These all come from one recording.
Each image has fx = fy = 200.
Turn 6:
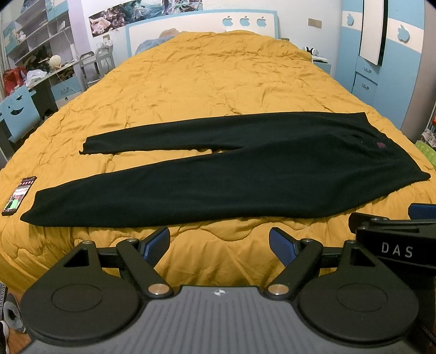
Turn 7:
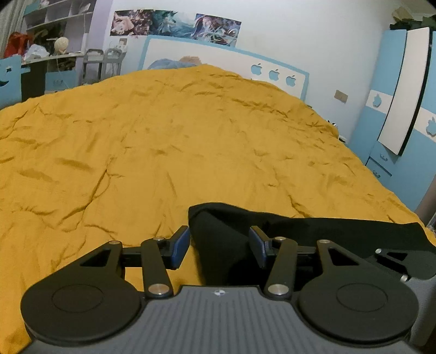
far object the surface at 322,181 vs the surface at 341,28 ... the surface at 341,28
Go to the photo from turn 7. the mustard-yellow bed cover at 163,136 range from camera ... 49.2 cm
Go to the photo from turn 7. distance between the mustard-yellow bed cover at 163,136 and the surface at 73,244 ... 36.4 cm
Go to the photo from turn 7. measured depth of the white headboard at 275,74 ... 170.7 cm
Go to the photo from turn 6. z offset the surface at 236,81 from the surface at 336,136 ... 44.1 cm
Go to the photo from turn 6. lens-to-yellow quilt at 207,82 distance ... 89.4 cm
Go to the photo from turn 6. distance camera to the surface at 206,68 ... 112.1 cm
